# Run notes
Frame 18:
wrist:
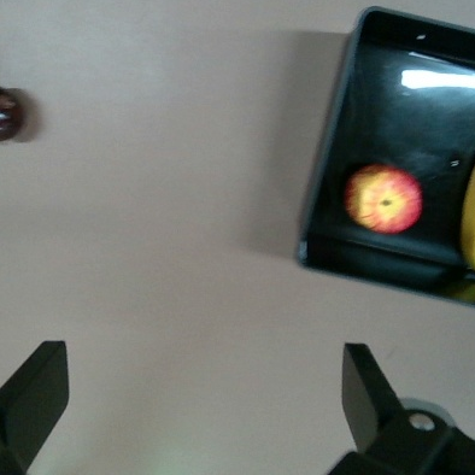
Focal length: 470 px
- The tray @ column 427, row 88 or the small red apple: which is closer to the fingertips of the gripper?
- the small red apple
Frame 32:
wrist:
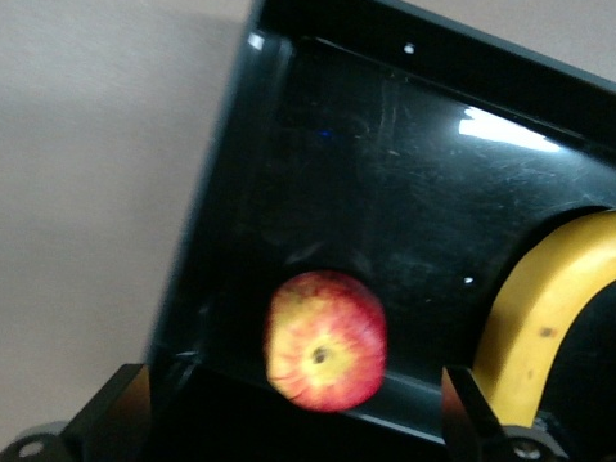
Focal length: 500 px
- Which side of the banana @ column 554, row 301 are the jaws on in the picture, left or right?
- left
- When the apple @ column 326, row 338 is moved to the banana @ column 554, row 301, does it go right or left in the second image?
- right
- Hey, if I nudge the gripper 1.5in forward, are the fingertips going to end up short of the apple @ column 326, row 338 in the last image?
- yes
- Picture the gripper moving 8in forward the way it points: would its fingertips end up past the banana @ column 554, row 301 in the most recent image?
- yes
